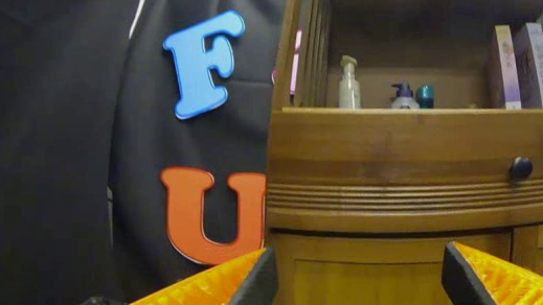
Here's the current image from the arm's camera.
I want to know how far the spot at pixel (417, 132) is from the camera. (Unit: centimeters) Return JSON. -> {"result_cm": 31.7}
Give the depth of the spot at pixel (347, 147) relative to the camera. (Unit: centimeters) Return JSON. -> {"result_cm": 33.5}
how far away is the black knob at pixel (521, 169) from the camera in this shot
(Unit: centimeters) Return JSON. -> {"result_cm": 27.1}
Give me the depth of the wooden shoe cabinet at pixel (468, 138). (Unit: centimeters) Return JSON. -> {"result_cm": 30.0}
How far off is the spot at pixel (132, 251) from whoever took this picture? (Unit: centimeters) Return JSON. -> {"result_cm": 82.9}
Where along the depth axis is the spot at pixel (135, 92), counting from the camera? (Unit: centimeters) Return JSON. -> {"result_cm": 86.2}
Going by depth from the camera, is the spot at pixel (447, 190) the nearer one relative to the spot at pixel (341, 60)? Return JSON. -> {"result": true}
